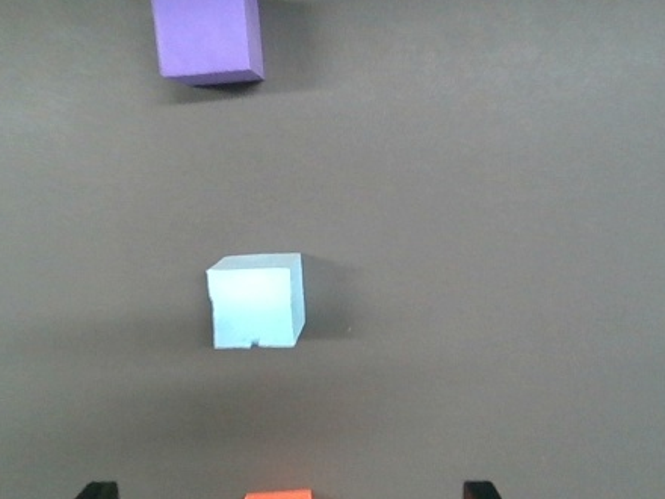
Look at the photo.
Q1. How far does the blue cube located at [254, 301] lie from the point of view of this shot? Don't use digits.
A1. forty-one centimetres

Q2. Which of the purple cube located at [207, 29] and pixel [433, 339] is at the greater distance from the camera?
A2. pixel [433, 339]

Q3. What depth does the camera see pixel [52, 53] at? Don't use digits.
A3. forty-six centimetres

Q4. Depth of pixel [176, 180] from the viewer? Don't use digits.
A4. forty-seven centimetres

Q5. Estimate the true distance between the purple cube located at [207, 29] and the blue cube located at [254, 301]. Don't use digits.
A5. eighteen centimetres

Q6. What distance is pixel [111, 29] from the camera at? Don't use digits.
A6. forty-five centimetres

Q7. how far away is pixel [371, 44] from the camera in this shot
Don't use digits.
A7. forty-five centimetres

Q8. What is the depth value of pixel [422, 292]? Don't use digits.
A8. forty-seven centimetres

